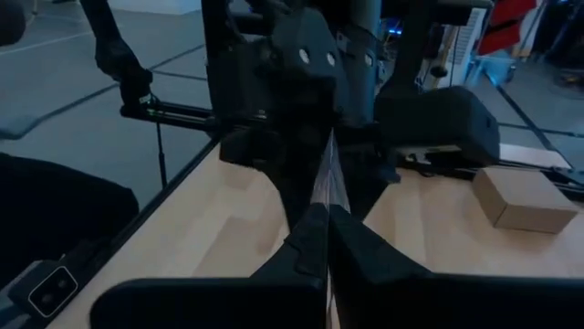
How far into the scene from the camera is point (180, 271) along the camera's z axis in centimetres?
38.8

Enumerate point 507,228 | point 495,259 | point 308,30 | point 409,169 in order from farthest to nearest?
point 409,169 > point 507,228 > point 495,259 > point 308,30

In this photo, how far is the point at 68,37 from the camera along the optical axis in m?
3.535

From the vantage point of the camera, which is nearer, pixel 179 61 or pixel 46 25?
pixel 179 61

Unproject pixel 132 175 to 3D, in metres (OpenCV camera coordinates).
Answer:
(-0.928, 0.059, 1.671)

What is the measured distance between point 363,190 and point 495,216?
0.417 m

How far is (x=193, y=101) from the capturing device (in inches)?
99.34

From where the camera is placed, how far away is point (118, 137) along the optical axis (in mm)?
1974

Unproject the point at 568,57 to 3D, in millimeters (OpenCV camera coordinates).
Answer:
(3409, -1356, 3653)

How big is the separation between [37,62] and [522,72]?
18.308 feet

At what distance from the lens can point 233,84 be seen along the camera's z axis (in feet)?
0.493

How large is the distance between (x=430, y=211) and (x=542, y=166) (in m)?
0.305

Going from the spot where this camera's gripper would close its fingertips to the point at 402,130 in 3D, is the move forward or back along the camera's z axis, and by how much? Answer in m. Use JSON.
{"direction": "forward", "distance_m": 0.026}

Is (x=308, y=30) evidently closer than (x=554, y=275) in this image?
Yes

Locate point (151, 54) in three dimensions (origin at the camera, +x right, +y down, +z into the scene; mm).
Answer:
(-1650, -1275, 3359)

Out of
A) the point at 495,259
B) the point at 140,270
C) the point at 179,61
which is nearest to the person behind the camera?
the point at 140,270

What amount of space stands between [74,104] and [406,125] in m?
2.847

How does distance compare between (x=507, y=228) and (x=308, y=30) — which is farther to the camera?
(x=507, y=228)

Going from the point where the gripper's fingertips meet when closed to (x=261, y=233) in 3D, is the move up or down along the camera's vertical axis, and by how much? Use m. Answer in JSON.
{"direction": "down", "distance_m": 0.084}

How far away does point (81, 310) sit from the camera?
34.0 centimetres

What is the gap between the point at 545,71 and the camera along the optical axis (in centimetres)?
378.9

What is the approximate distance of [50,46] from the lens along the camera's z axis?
342.5 cm

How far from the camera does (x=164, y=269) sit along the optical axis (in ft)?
1.277

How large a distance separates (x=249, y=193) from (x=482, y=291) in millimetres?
497

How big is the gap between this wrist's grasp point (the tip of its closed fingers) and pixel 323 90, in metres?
0.077

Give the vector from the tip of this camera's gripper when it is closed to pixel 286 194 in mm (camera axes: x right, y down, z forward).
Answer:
(-16, 0, 86)

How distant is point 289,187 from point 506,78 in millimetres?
4250
